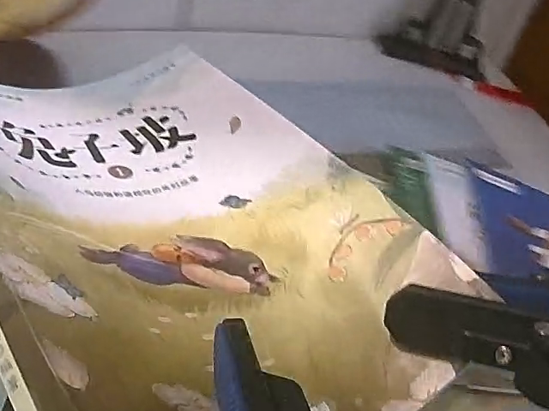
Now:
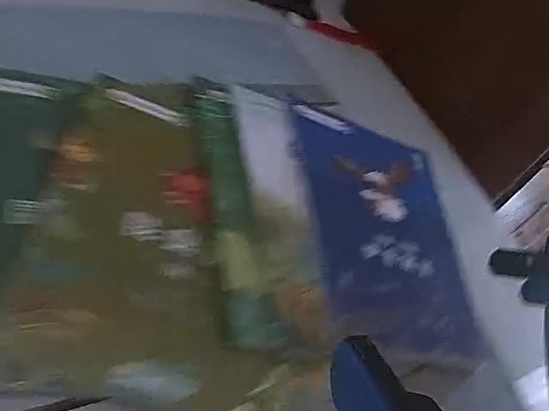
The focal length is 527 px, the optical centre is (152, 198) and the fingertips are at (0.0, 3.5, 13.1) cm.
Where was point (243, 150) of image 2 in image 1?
[436, 215]
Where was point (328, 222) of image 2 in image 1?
[504, 278]
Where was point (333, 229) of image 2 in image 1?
[507, 285]
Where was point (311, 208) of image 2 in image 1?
[491, 265]
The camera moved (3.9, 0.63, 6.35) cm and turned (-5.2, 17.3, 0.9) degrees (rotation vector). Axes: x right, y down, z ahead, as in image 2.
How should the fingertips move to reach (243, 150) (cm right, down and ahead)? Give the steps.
Match in image 1: (436, 215)
Lens distortion: too large to triangulate
Estimated depth ≈ 37.0 cm
Right of the camera = (x − centre x) × depth / focal length = (243 − 152) × 37.0 / 527 = 6.4 cm
Down from the camera = (y − centre y) × depth / focal length = (150 − 198) × 37.0 / 527 = -3.4 cm
From the fingertips = (right, down, depth) − fingertips = (6.4, -3.4, 37.0) − (0.0, 3.5, 13.1) = (6.4, -6.9, 23.9) cm
Between the fingers? no
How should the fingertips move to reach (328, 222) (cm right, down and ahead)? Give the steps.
Match in image 1: (504, 278)
Lens distortion: too large to triangulate
Estimated depth ≈ 35.5 cm
Right of the camera ≈ 12.4 cm
Down from the camera ≈ 1.6 cm
From the fingertips = (right, down, depth) − fingertips = (12.4, 1.6, 35.5) − (0.0, 3.5, 13.1) = (12.4, -1.9, 22.4) cm
Between the fingers? no
